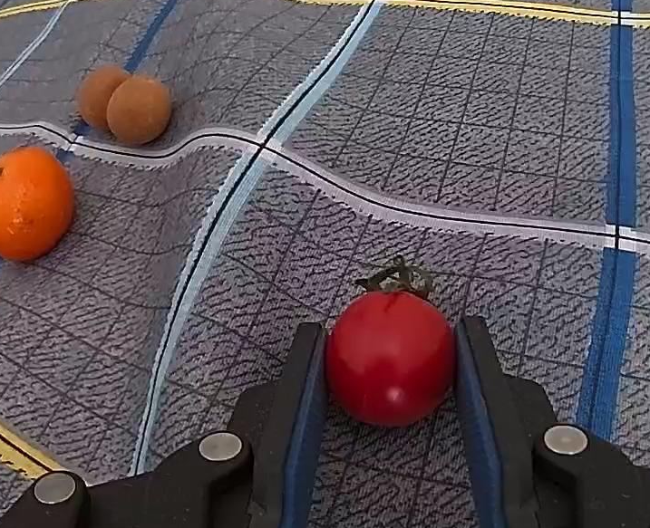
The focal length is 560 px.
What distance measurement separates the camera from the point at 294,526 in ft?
0.243

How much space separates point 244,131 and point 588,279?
0.104 m

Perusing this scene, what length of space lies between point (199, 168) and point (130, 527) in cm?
11.2

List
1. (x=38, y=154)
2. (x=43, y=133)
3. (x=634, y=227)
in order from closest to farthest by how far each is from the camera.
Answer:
(x=634, y=227), (x=38, y=154), (x=43, y=133)

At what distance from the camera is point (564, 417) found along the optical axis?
0.112 metres

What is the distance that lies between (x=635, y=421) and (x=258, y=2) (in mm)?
214

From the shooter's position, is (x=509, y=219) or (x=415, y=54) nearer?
(x=509, y=219)

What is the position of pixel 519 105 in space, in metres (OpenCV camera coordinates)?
(0.063, -0.051, 0.168)

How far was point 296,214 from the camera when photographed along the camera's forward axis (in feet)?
0.480

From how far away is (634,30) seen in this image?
17.8cm

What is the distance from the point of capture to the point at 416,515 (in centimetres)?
10.8

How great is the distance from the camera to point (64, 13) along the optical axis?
289 mm

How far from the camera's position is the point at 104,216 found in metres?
0.180

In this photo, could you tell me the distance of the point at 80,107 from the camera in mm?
201

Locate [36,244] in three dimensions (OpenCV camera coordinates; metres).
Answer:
(-0.096, -0.004, 0.167)

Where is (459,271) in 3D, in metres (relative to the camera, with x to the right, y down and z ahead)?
(0.034, 0.002, 0.139)

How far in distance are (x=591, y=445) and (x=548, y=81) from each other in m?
0.136

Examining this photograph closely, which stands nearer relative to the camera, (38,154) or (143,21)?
(38,154)

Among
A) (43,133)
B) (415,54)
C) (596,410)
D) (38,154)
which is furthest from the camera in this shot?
(43,133)

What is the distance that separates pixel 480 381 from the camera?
0.314 feet

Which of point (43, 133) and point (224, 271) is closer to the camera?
point (224, 271)

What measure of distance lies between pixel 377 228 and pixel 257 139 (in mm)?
43

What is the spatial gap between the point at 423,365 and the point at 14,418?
11.9 cm
